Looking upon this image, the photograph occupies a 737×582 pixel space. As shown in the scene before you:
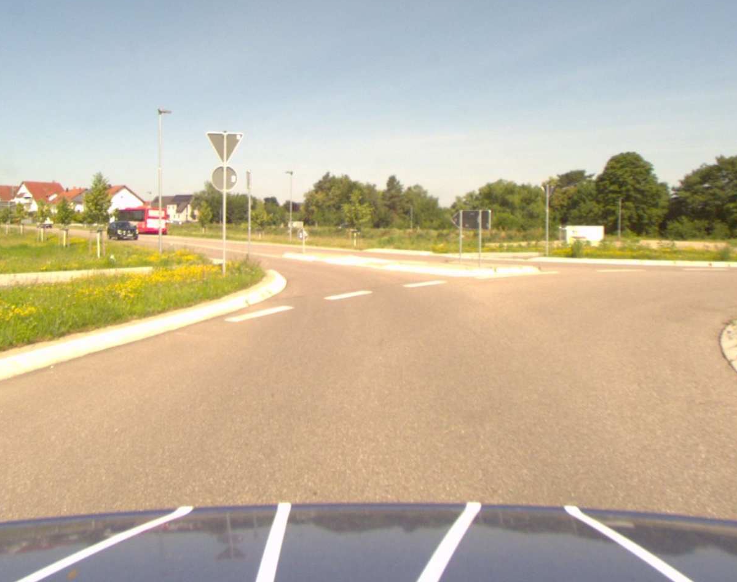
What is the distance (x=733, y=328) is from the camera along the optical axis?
8.11 meters

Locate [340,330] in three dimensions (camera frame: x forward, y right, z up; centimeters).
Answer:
(848, -50, -57)

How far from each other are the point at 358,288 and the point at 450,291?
2.20 metres

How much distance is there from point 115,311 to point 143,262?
1265 centimetres

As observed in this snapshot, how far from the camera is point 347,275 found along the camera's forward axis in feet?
58.0

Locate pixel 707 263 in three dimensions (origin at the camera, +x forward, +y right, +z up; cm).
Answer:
(2151, 1146, 111)

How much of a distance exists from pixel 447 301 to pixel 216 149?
6.07m

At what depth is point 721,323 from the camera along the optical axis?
930 cm

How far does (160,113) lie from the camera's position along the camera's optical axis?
2287 cm

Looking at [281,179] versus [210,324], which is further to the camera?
[281,179]

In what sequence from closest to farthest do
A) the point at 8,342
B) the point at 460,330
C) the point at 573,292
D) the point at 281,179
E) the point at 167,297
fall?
1. the point at 8,342
2. the point at 460,330
3. the point at 167,297
4. the point at 573,292
5. the point at 281,179

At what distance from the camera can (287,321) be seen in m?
9.30

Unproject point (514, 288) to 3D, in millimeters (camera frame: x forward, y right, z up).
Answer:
(14048, 3301, 125)

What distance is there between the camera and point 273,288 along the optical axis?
12.9 meters

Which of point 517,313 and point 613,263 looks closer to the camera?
point 517,313

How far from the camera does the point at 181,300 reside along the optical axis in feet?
30.2

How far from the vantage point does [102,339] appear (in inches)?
281

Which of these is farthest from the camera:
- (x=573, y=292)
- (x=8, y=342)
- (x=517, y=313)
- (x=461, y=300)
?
(x=573, y=292)

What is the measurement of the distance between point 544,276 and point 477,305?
6643 mm

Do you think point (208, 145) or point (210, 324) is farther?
point (208, 145)

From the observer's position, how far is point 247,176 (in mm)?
16184

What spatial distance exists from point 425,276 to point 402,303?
5.69 m

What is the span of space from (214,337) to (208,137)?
6022 millimetres
